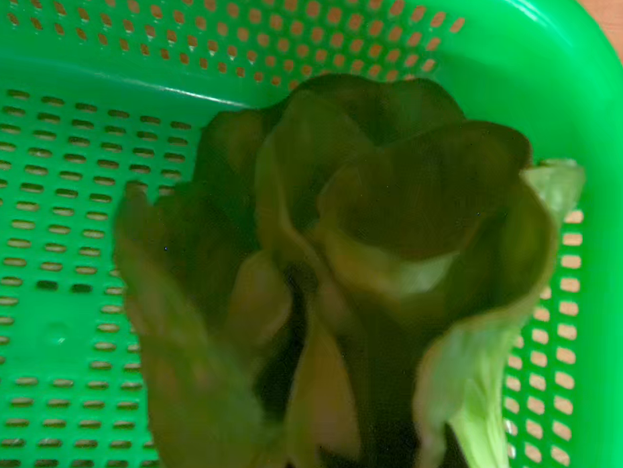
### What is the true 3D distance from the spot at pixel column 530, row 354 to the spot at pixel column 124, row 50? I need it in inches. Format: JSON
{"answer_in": 7.4}

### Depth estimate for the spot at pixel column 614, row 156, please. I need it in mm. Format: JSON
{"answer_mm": 131}

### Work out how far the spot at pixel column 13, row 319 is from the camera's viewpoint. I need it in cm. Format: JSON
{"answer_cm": 19.5}

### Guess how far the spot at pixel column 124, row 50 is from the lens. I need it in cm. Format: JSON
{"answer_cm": 18.2}

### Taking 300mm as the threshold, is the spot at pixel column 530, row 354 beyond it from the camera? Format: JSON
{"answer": false}

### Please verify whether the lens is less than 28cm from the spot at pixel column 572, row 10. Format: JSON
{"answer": true}

